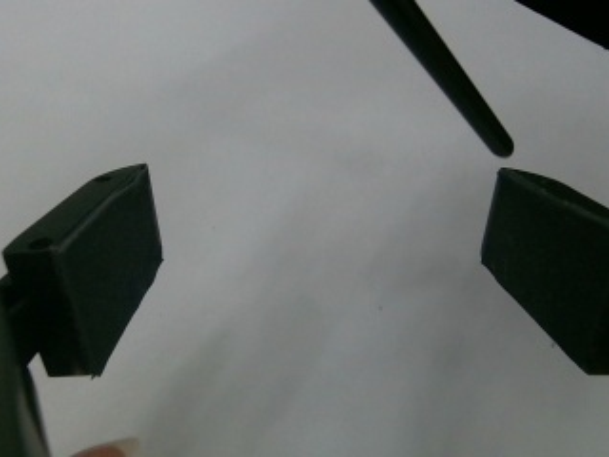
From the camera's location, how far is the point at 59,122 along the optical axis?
0.19 meters

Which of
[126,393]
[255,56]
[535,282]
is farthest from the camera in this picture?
[255,56]

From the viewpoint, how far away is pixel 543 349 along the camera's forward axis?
0.18 m

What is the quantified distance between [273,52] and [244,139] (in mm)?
81

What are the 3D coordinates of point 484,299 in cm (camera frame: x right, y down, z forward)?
(8.3, 3.3, 19.2)

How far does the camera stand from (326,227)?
195 millimetres

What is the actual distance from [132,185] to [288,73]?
0.622 feet

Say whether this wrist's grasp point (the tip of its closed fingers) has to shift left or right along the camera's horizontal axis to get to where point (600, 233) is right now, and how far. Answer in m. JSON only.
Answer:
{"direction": "right", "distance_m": 0.047}

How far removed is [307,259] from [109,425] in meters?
0.10

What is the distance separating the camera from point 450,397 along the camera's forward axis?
16.3cm

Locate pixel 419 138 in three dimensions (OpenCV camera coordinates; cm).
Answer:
(6.8, -5.3, 24.5)

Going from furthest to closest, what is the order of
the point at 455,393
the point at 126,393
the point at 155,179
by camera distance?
the point at 155,179
the point at 455,393
the point at 126,393

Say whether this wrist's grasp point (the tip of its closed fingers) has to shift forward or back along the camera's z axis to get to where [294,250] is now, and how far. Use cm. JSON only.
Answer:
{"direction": "forward", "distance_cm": 7.7}

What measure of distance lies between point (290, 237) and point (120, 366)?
0.280 ft

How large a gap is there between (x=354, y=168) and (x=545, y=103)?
0.17m

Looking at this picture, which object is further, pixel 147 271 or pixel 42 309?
pixel 147 271

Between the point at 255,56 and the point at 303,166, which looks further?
the point at 255,56

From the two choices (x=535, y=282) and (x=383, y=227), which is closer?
(x=535, y=282)

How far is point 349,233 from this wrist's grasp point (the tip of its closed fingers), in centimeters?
9.1

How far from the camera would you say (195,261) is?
0.562 feet

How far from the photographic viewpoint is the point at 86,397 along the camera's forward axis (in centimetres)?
13.6

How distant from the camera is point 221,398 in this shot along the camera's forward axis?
0.14 metres

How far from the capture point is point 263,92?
0.778ft

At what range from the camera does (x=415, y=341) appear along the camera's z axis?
0.567ft

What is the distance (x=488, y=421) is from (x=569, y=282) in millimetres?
109

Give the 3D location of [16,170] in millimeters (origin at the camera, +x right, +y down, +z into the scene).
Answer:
(-125, -25, 176)

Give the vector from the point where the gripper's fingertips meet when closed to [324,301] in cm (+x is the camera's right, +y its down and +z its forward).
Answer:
(0.5, 3.5, 6.6)
